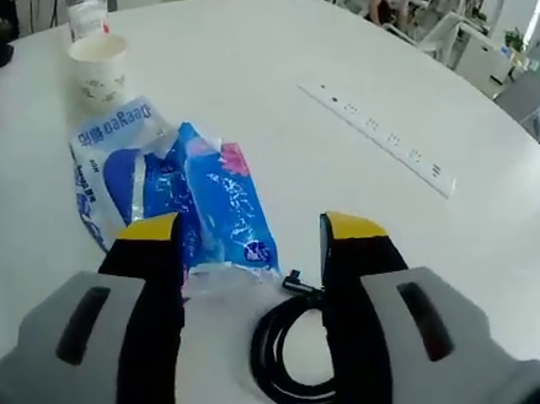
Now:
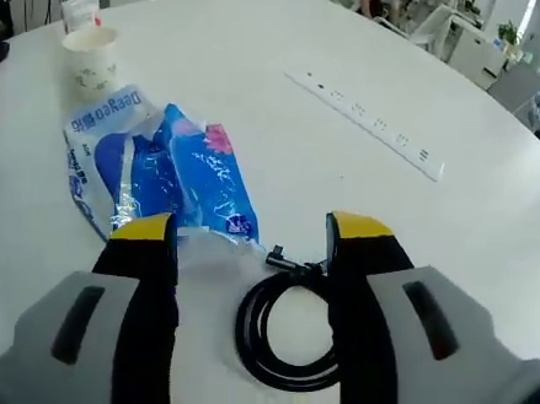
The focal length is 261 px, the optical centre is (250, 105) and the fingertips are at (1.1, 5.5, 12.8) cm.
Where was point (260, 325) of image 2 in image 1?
[276, 349]
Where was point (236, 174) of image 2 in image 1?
[254, 198]
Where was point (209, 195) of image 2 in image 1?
[226, 220]
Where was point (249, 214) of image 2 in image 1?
[267, 240]
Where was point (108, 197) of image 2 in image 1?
[119, 219]
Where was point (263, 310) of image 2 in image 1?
[279, 334]
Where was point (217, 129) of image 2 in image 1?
[232, 148]
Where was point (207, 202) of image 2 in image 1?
[224, 227]
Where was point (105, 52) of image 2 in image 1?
[113, 63]
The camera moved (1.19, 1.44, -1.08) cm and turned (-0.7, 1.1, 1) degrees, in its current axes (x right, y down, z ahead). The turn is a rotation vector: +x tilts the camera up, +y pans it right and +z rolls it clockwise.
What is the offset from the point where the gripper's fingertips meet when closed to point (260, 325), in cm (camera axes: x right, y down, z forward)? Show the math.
Same point in image 1: (276, 349)
Lens distortion: too large to triangulate
Depth by eye: about 13.5 cm
Right of the camera: about 0.7 cm
Down from the camera: about 15.6 cm
From the fingertips = (right, down, depth) - fingertips = (0.7, 15.6, 13.5) - (1.1, 5.5, 12.8) = (-0.4, 10.1, 0.7) cm
If I closed now, would that point be between the fingertips? no
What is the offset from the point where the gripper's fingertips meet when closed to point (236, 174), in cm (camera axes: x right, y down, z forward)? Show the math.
Same point in image 1: (254, 198)
Lens distortion: too large to triangulate
Depth by eye: about 21.2 cm
Right of the camera: about -1.2 cm
Down from the camera: about 5.8 cm
From the fingertips = (right, down, depth) - fingertips = (-1.2, 5.8, 21.2) - (1.1, 5.5, 12.8) = (-2.3, 0.3, 8.4) cm
If I closed now, would that point be between the fingertips? no
